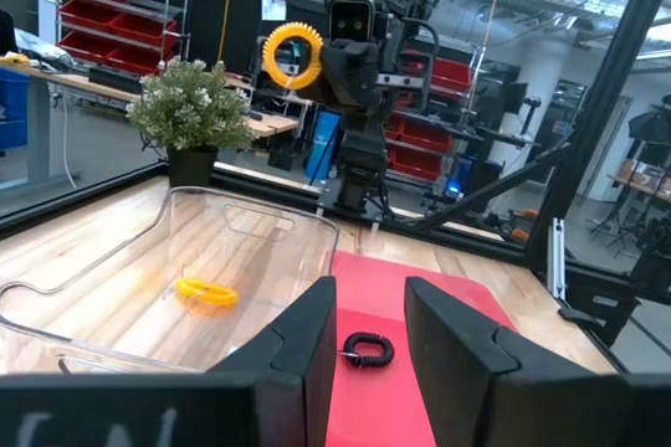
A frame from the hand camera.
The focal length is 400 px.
> how much further does the gripper need to advance to be level with the black coiled keychain
[a] 5 cm
[b] 3 cm
[c] 11 cm
[d] 22 cm
[d]
> How far is the black coiled keychain from the tool's pointing line, up or down, in the wrist camera image?
[a] up 20 cm
[b] down 20 cm
[b]
